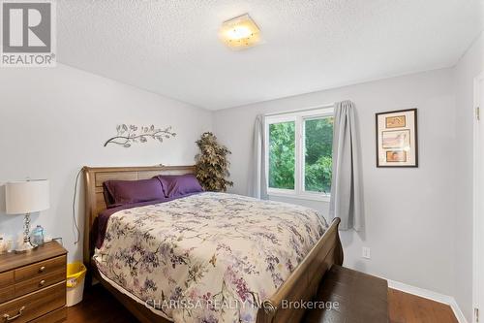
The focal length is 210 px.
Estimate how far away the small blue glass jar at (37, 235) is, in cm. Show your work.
Edge pixels: (37, 225), (37, 246)
Physical size ≈ 19.0 cm
Apparent size = 246 - 225 = 21 px
Distance = focal length · physical size / apparent size = 210 · 19.0 / 21 = 190.0 cm
